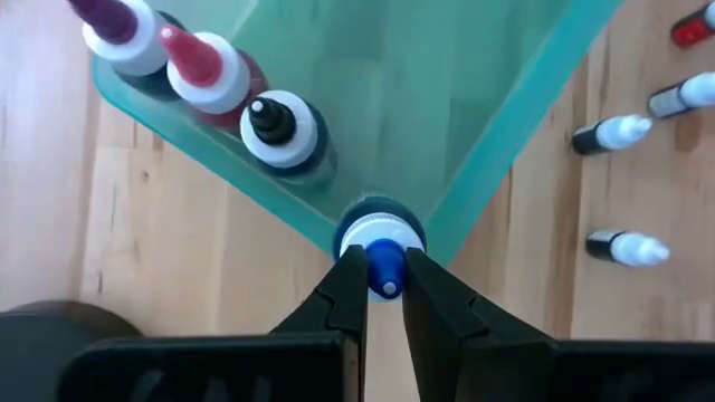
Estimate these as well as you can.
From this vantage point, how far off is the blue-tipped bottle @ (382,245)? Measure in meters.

0.11 m

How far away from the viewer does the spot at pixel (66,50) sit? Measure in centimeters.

23 cm

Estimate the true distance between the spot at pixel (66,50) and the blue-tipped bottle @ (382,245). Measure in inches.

10 in

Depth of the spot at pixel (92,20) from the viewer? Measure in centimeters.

12 cm

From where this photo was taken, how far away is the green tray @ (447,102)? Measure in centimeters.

23 cm

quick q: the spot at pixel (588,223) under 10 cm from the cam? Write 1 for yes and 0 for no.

0

